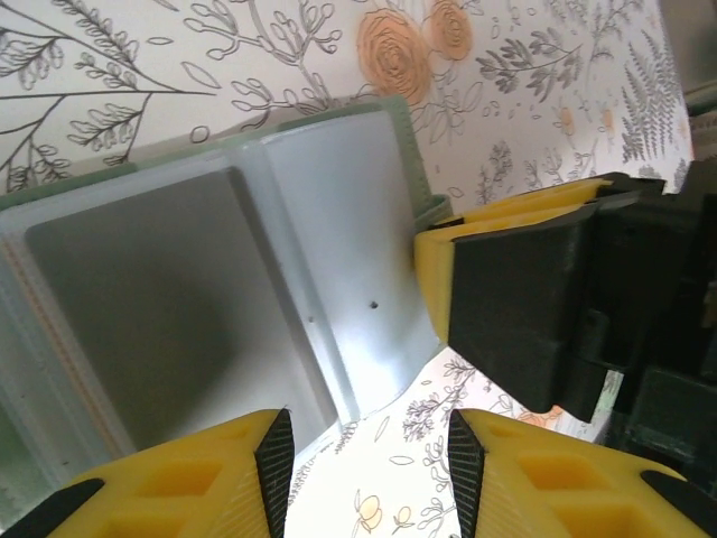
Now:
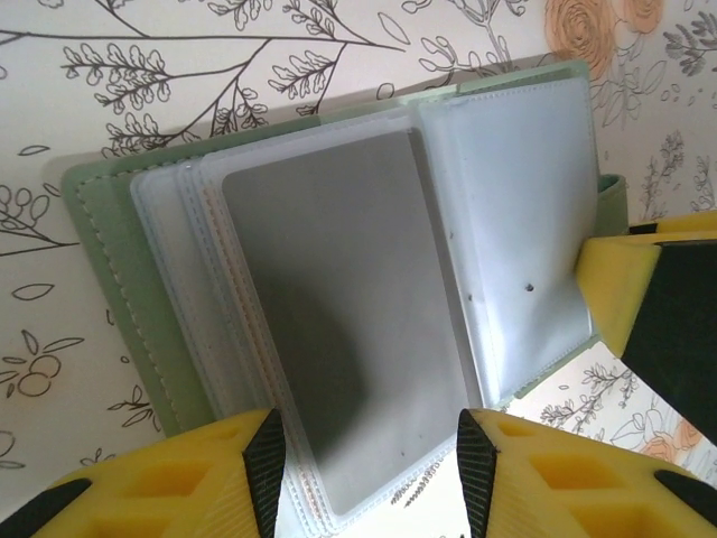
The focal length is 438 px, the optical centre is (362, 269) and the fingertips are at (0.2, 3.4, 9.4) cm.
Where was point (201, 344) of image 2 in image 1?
[13, 394]
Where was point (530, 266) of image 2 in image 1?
[370, 285]
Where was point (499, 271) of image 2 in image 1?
[339, 292]
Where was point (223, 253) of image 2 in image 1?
[33, 302]
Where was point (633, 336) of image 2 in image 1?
[452, 324]
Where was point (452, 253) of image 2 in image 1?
[287, 281]
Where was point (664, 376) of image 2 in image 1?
[479, 354]
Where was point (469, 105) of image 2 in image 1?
[288, 141]
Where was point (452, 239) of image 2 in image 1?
[285, 268]
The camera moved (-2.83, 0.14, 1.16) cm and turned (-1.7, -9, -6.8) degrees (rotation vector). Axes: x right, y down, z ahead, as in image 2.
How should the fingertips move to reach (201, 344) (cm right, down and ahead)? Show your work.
Match in image 1: (13, 394)
Lens distortion: small
With the camera's turn undone = (13, 394) rotated by (1.7, 9, 6.8) degrees = (106, 334)
Shift in x = 106 - 201 = -95 px
Pixels from centre = 106 - 362 = -256 px
Depth = (focal length * move right - pixels from centre * move ahead) / shift = (438 * (-2.83) - (-256) * 1.16) / (-95) = (-1239.54 - (-296.96)) / (-95) = -942.58 / (-95) = 9.9 cm
Right of the camera = (x - centre x) * depth / focal length = (201 - 362) * 9.9 / 438 = -3.6 cm
Down from the camera = (y - centre y) * depth / focal length = (344 - 269) * 9.9 / 438 = 1.7 cm
Offset = (right, down, depth) - fingertips = (-3.6, 1.7, 9.9) - (0.2, 3.4, 9.4) = (-3.8, -1.7, 0.5) cm
If I closed now, would that point be between the fingertips? maybe
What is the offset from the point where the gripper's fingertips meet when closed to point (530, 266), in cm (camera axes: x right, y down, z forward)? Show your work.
Match in image 1: (370, 285)
Lens distortion: small
With the camera's turn undone = (370, 285) rotated by (1.7, 9, 6.8) degrees = (438, 277)
Shift in x = 438 - 530 = -92 px
Pixels from centre = 438 - 362 = 76 px
Depth = (focal length * move right - pixels from centre * move ahead) / shift = (438 * (-2.83) - 76 * 1.16) / (-92) = (-1239.54 - 88.16) / (-92) = -1327.7 / (-92) = 14.4 cm
Right of the camera = (x - centre x) * depth / focal length = (530 - 362) * 14.4 / 438 = 5.5 cm
Down from the camera = (y - centre y) * depth / focal length = (266 - 269) * 14.4 / 438 = -0.1 cm
Offset = (right, down, depth) - fingertips = (5.5, -0.1, 14.4) - (0.2, 3.4, 9.4) = (5.3, -3.5, 5.0) cm
If I closed now, would that point be between the fingertips? no
